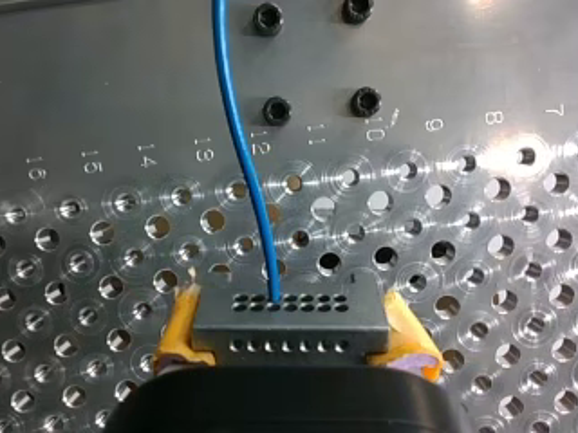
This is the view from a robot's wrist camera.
The grey connector at column 291, row 311 lies at roughly 11.3 cm from the camera.
Comparing point column 197, row 334 and point column 459, row 27, the more distant object is point column 459, row 27.
The perforated table at column 530, row 271 sits 19.4 cm from the camera.
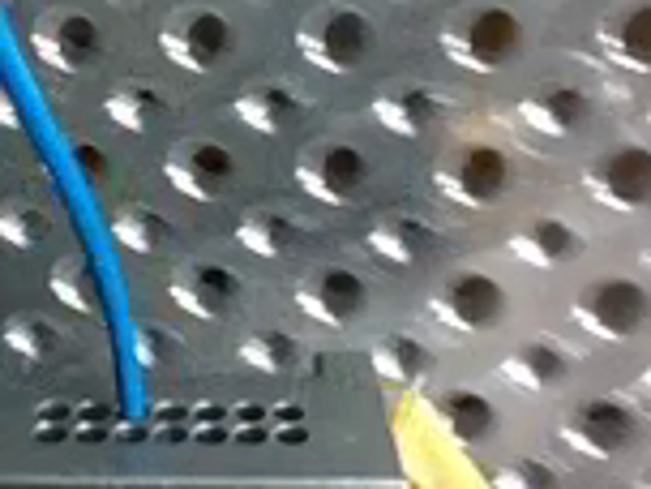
Point column 314, row 405 lies at roughly 12.0 cm from the camera.
Comparing point column 361, row 126 and the connector at column 169, row 461, the more distant object is point column 361, row 126.
Point column 109, row 208 sits 19.9 cm from the camera.
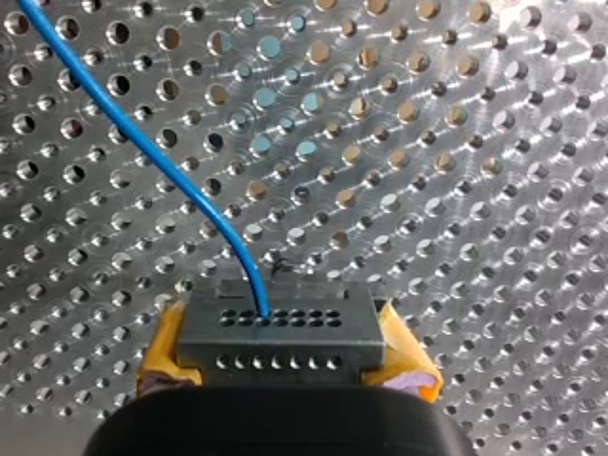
The dark grey connector at column 280, row 333 lies at roughly 11.3 cm from the camera.
Comparing point column 272, row 76 and point column 576, row 396, the more distant object is point column 576, row 396.
Point column 342, row 215 sits 26.1 cm from the camera.
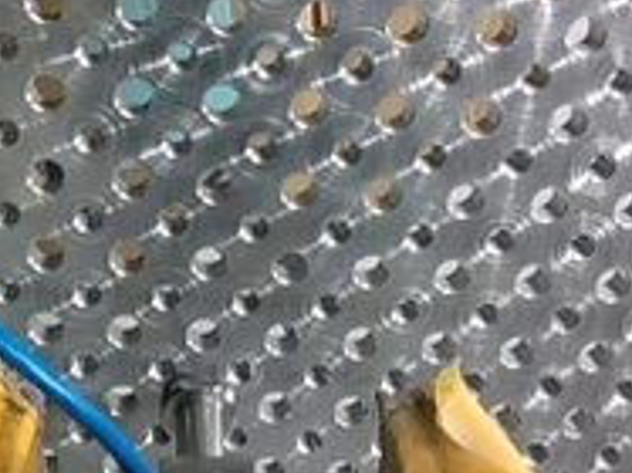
The perforated table at column 572, row 167 lies at roughly 25.1 cm from the camera.
Point column 316, row 282 sits 25.4 cm from the camera.
